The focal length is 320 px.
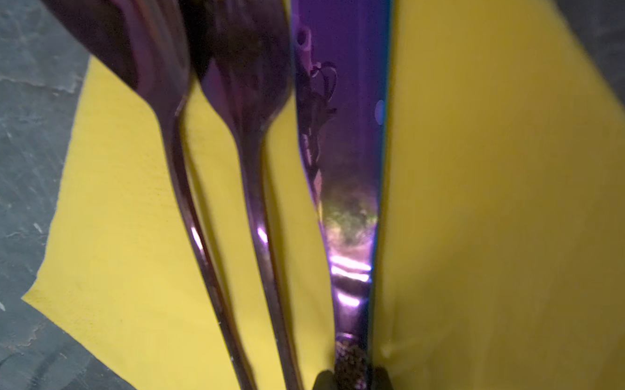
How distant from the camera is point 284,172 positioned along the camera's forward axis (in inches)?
2.91

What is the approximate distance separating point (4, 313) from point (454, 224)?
0.880ft

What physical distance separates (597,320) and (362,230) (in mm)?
51

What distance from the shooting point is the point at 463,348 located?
0.072m

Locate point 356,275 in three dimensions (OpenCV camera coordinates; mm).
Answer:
(11, 18, 74)

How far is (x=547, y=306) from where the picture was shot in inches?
2.33

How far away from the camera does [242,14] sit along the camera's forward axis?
6.2cm

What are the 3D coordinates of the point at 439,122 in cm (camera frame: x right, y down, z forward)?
(2.3, -1.2, 5.5)

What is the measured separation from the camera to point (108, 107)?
0.094 meters

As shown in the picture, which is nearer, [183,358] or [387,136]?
[387,136]

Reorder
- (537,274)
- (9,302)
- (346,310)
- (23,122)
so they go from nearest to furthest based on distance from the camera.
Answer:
(537,274) < (346,310) < (23,122) < (9,302)

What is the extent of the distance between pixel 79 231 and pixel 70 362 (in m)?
0.127

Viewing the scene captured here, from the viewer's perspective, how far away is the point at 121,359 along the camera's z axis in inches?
6.34

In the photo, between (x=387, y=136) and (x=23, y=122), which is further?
(x=23, y=122)

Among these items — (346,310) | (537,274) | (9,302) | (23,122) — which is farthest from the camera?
(9,302)

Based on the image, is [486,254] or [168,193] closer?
[486,254]

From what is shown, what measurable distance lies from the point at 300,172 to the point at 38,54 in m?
0.084

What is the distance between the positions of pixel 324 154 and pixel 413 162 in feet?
0.059

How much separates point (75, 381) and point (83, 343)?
7.2cm

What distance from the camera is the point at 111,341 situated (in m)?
0.156

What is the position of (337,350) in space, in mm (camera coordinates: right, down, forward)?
(7, 41, 86)

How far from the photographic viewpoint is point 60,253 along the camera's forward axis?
0.460ft

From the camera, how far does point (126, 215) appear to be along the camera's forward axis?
4.36 inches
